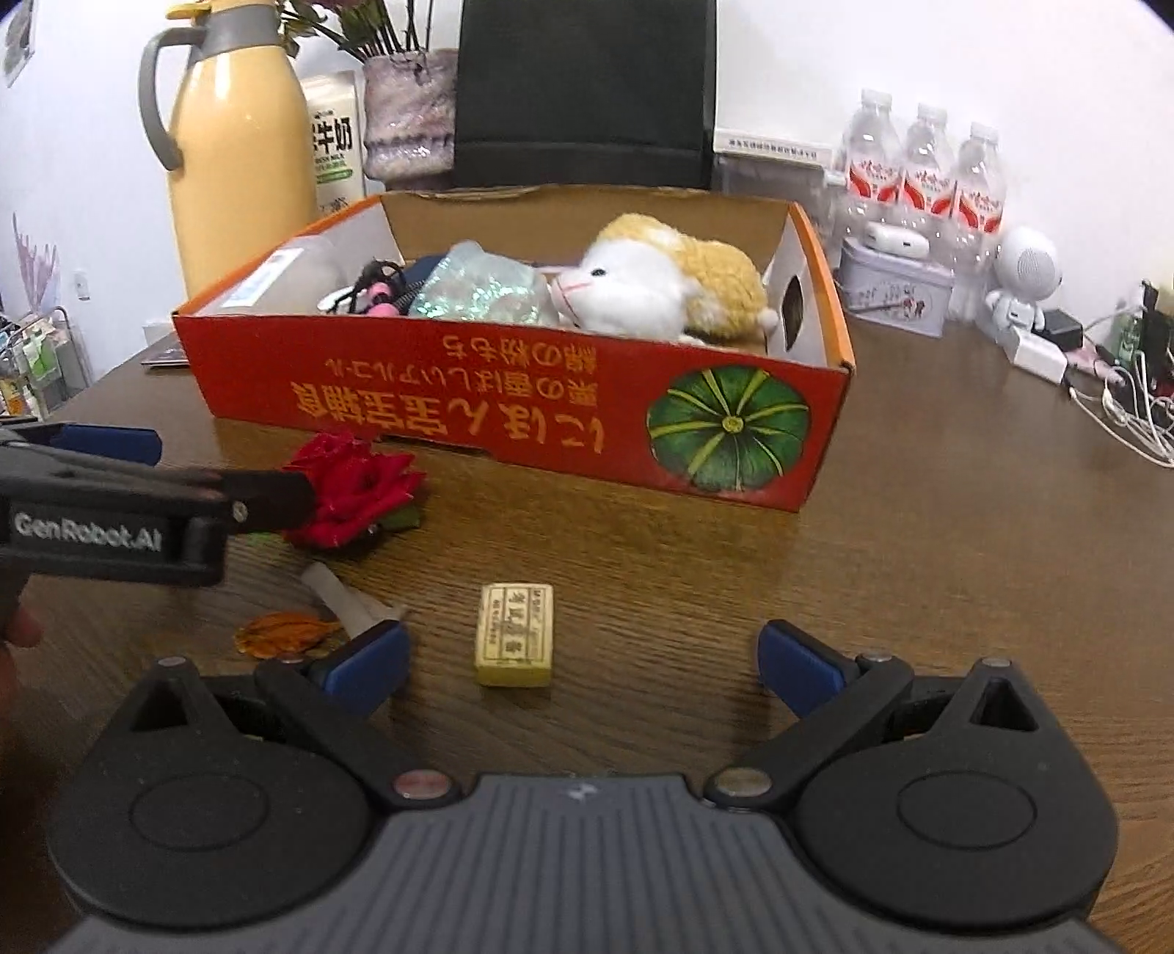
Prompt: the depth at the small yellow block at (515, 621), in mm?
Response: 155 millimetres

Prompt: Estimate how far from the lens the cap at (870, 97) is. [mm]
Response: 385 millimetres

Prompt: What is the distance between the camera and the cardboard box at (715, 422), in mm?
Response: 191 millimetres

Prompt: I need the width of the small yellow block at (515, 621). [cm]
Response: 2.1 centimetres

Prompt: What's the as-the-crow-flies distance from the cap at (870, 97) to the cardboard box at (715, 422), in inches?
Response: 18.9 inches

